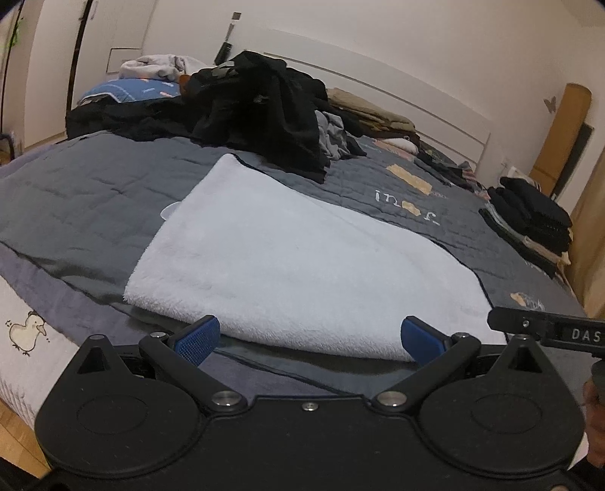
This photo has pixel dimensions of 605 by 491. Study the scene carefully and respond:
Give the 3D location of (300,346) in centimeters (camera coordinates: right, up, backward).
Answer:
(-0.9, -8.6, -23.9)

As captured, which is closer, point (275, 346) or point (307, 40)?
point (275, 346)

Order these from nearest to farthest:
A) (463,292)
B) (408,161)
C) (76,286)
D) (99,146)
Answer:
(76,286), (463,292), (99,146), (408,161)

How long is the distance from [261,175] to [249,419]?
419 millimetres

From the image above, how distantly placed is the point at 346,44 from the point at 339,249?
6.042 feet

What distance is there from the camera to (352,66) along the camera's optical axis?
5.206 feet

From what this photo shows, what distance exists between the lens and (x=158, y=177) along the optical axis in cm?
40.1

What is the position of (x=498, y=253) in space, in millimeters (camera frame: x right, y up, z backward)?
(537, -13, -681)

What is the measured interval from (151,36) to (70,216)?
7.780 feet

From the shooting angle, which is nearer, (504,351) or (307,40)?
(504,351)

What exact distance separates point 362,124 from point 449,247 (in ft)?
3.67

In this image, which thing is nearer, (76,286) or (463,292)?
(76,286)

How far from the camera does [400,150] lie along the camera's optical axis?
149.7cm

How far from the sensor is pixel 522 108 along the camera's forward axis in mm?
1532

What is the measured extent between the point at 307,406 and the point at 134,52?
2631 millimetres

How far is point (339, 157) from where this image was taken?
88.5 cm

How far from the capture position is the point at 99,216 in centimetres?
28.3

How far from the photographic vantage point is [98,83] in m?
1.35

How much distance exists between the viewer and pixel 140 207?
0.33 meters

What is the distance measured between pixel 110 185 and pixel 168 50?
2142 mm

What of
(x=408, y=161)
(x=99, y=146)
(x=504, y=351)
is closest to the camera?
(x=504, y=351)

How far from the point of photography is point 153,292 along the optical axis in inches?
8.45

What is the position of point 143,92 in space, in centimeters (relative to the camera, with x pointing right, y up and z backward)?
(-57.5, 54.0, -74.1)
